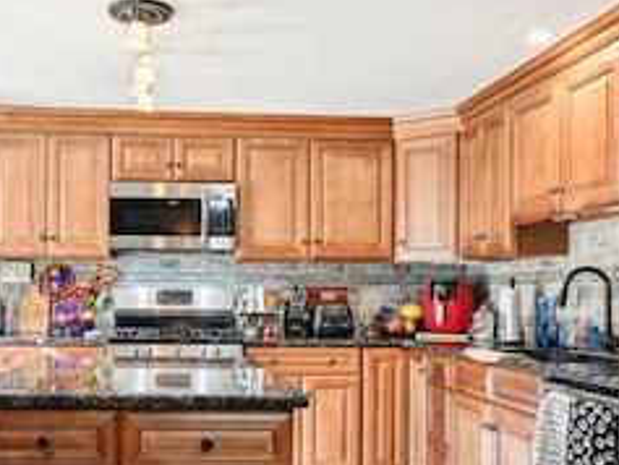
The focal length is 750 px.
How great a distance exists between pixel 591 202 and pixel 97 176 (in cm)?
272

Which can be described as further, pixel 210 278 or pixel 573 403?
pixel 210 278

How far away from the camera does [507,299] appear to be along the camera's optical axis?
4.46m

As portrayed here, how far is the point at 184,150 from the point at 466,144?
169cm

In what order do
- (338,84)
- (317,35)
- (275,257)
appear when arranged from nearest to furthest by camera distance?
(317,35) → (338,84) → (275,257)

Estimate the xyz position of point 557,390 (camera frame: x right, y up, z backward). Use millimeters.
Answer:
(878, -580, -2959)

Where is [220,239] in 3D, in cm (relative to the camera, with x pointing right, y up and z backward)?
(-58, -4, -465)

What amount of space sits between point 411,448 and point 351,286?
45.9 inches

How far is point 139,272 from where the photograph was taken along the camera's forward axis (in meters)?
4.85

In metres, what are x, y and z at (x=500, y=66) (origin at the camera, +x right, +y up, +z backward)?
(0.87, 0.79, -3.82)

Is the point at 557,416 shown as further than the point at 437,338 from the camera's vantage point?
No

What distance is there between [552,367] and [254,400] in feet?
5.29

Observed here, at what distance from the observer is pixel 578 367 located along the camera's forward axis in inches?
126

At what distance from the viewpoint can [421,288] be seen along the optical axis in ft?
17.4

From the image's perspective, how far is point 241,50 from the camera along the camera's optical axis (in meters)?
3.37

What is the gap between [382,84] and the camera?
13.5 feet

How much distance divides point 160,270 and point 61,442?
301 centimetres

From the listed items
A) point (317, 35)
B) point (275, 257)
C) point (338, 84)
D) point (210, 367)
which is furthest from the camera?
point (275, 257)

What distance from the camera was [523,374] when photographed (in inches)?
131

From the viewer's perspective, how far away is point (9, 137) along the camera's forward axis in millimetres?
4364

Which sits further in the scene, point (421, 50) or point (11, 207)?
point (11, 207)

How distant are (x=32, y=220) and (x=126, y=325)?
36.0 inches

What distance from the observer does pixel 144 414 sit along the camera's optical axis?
196 cm
